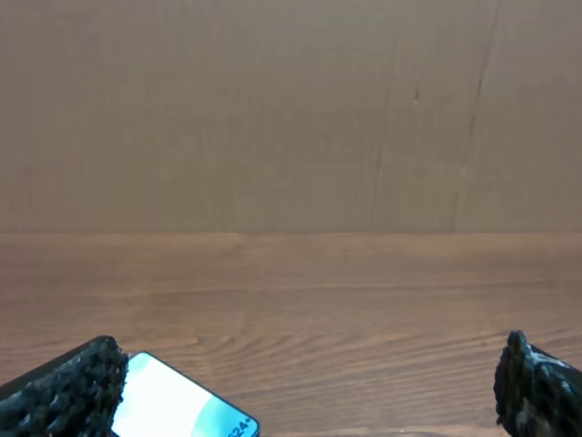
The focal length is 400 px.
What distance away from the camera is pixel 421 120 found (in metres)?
0.609

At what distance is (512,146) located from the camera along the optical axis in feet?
2.056

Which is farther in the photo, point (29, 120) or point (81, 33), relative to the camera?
point (29, 120)

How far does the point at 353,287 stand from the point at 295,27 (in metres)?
0.371

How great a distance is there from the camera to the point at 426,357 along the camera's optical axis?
0.418 metres

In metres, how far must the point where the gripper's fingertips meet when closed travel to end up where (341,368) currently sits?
0.337

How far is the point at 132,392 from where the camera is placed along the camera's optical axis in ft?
1.212

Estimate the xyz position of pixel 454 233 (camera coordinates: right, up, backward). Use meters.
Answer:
(0.288, -0.027, -0.677)

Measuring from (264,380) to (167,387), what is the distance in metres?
0.091

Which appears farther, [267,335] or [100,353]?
[267,335]

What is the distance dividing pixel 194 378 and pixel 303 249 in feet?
0.915

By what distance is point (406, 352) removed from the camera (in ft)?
1.398

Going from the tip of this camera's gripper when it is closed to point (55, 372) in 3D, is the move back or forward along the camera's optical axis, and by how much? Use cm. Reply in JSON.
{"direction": "back", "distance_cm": 2.0}

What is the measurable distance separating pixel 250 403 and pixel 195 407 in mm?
49

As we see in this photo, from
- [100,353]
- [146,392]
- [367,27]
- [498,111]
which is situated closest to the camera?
[100,353]

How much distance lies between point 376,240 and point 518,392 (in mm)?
573

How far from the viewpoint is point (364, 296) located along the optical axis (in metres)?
0.517

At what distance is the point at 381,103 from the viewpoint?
0.597 meters

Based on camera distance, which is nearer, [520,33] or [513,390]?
[513,390]

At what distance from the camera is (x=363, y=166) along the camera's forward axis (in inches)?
25.12

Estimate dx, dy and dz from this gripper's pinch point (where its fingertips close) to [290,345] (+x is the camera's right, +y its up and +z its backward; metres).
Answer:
(-0.005, -0.107, -0.342)

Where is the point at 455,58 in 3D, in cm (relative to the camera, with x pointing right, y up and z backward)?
(24.6, 23.8, -57.2)

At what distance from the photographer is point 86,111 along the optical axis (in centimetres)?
59.8

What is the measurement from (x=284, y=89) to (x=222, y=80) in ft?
0.297

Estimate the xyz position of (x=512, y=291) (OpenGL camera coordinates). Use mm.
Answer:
(307, -102, -525)

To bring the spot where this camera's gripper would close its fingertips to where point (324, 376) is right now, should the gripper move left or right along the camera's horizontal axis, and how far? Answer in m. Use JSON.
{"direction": "right", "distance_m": 0.029}

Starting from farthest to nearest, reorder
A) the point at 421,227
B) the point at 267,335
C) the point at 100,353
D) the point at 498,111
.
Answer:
the point at 421,227
the point at 498,111
the point at 267,335
the point at 100,353
